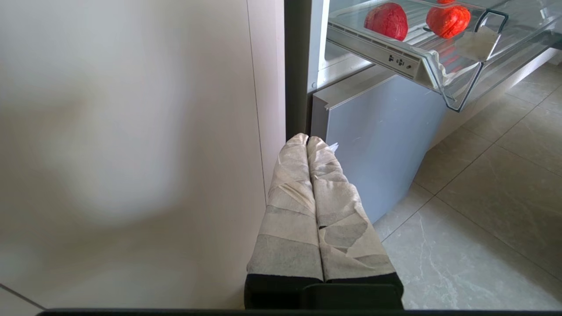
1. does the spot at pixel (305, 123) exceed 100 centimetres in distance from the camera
Nope.
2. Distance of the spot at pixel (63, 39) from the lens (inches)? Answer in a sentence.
The estimated depth of the spot at pixel (63, 39) from the camera is 11.4 inches.
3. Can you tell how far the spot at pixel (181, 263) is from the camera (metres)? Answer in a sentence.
Seen from the camera, the spot at pixel (181, 263) lies at a depth of 0.643 metres.
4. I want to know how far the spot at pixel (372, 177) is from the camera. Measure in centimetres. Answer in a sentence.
Measured from the camera, the spot at pixel (372, 177) is 86.2 centimetres away.
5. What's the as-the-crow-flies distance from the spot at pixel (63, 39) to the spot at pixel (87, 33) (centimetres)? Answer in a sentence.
The straight-line distance between the spot at pixel (63, 39) and the spot at pixel (87, 33) is 2.3 centimetres.
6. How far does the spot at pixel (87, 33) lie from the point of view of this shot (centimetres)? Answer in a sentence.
In this image, the depth of the spot at pixel (87, 33) is roughly 30.0 centimetres.
